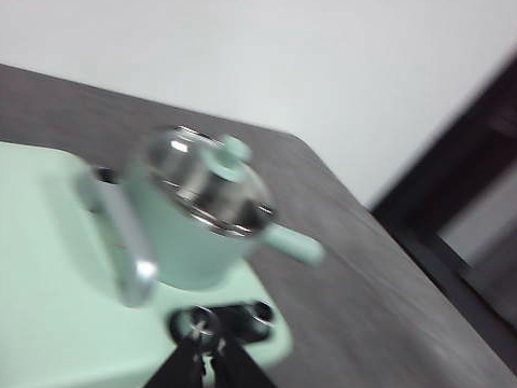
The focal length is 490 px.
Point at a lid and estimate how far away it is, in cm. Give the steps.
Position in the image: (204, 172)
Edge pixels: (157, 132), (272, 221)
Size in the image = sqrt((272 - 157)^2 + (221 - 132)^2) = 145 px
Physical size: about 14.9 cm
Depth = focal length * physical size / size in the image = 490 * 14.9 / 145 = 50.4 cm
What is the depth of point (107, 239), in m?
0.422
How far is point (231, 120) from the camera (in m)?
1.062
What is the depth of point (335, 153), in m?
1.383
